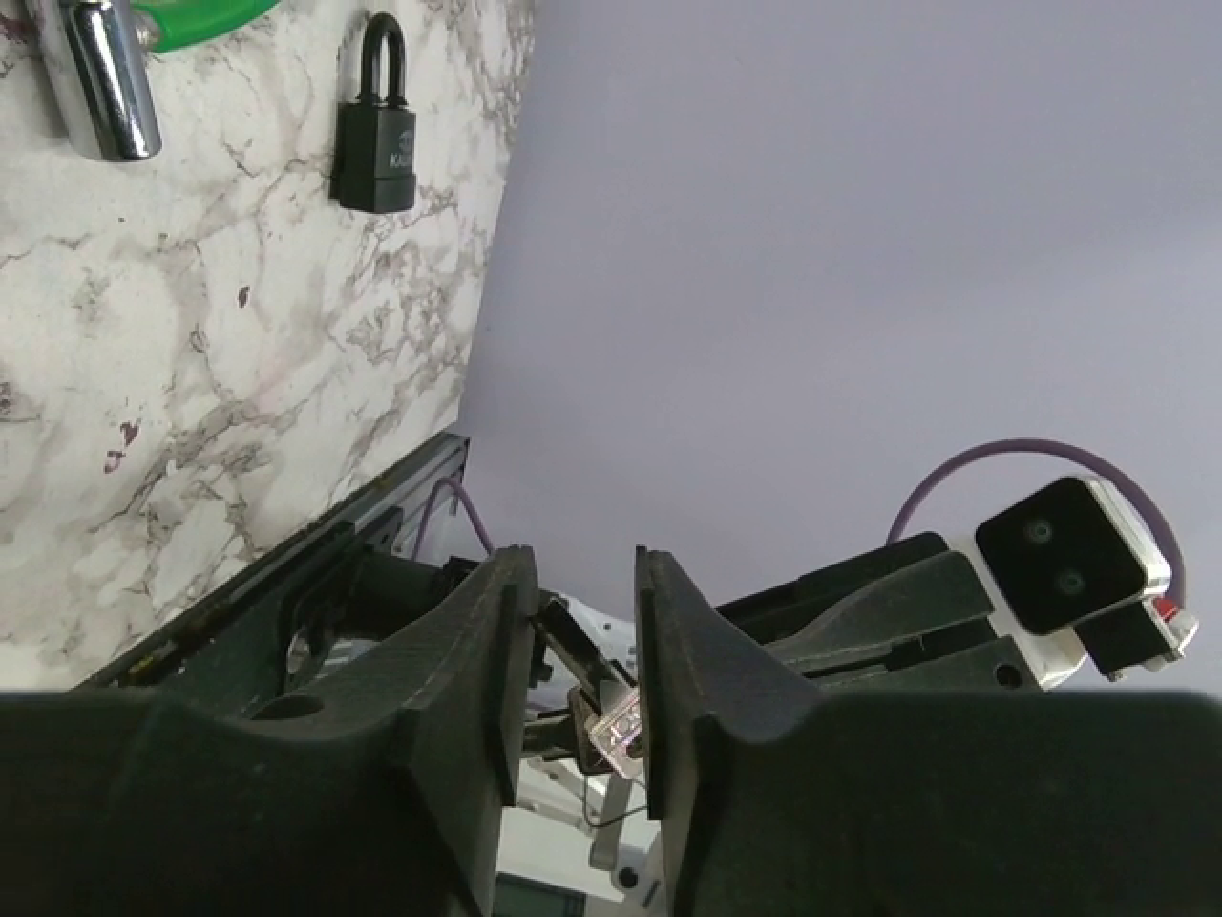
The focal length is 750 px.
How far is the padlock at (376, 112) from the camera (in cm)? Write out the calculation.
True size ≈ 3.6 cm
Endpoints: (338, 112), (411, 112)
Size in pixels = 411 - 338 = 73 px
Depth = focal length * true size / size in pixels = 750 * 3.6 / 73 = 37.0 cm
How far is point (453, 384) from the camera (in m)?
0.731
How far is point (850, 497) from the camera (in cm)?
80.9
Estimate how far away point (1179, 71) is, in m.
0.686
